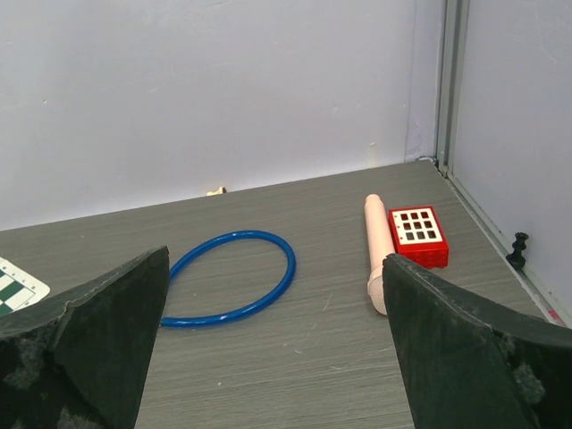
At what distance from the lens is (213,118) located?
0.71 m

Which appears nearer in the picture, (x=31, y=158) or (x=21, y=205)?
(x=31, y=158)

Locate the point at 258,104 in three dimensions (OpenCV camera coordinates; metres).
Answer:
(-0.050, -0.200, 0.699)

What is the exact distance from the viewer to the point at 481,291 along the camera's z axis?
1.563ft

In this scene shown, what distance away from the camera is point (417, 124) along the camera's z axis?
2.414 ft

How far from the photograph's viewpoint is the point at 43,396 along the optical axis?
2.82 inches

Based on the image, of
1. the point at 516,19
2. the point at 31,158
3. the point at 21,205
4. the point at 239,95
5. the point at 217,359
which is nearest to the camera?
the point at 217,359

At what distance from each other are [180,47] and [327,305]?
47.8 cm

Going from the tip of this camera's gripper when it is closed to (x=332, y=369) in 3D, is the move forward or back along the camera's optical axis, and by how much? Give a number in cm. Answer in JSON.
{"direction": "forward", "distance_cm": 27.6}

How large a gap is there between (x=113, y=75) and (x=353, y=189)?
0.47 m

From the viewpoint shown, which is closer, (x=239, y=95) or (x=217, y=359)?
(x=217, y=359)

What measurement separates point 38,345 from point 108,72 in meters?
0.69

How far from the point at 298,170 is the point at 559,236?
450mm

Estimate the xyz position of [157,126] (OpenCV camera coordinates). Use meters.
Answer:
(-0.238, -0.164, 0.712)

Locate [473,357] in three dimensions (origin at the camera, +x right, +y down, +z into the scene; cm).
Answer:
(3.9, 3.0, 8.0)

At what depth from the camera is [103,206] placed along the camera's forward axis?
2.628 feet

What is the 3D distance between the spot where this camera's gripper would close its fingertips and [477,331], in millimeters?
84

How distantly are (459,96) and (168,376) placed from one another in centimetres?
63.0

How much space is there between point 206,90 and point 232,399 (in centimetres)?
50.3

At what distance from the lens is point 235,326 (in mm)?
495

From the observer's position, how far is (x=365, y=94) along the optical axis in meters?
0.70

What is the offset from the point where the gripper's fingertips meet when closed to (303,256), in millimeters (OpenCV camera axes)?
(32, 45, 432)

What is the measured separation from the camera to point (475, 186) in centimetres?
65.9

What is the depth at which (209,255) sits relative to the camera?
0.62m

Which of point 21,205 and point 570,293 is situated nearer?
point 570,293

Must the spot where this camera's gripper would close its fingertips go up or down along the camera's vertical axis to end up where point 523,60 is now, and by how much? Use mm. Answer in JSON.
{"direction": "up", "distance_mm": 212}

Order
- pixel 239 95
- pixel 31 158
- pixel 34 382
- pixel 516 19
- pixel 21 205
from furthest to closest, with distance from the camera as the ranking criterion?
pixel 21 205 → pixel 31 158 → pixel 239 95 → pixel 516 19 → pixel 34 382
